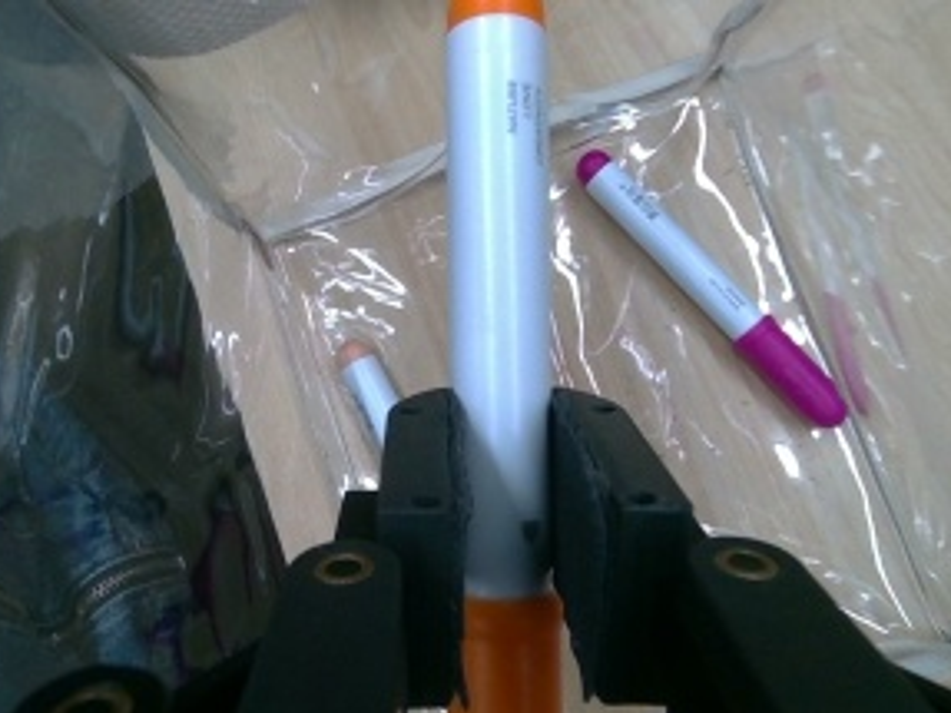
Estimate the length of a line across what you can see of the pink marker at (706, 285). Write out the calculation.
Physical span ≈ 13.6 cm
Edge pixels: (581, 157), (841, 423)
Span in the image = √((841 - 581)² + (423 - 157)²) = 372 px
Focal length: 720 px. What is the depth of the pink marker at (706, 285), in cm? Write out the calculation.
Distance = focal length × physical span / span in the image = 720 × 13.6 / 372 = 26.3 cm
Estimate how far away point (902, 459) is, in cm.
26.6
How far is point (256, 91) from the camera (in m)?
0.299
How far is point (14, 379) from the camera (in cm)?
34.4
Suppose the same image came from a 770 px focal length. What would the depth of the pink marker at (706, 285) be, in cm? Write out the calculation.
Distance = focal length × physical span / span in the image = 770 × 13.6 / 372 = 28.2 cm
